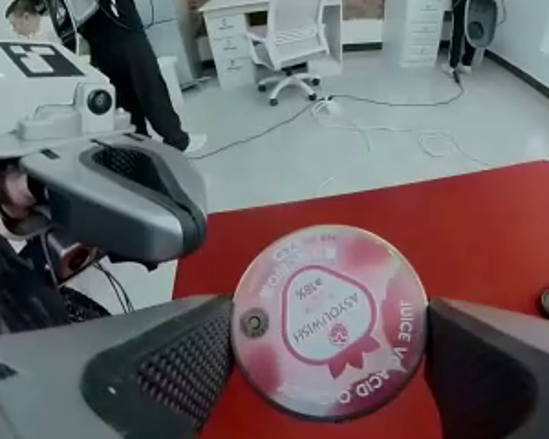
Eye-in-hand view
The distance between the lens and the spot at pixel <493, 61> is 2.2 m.
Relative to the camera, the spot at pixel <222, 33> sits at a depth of 2.1 m.
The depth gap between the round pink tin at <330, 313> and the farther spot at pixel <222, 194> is 1.5 m.
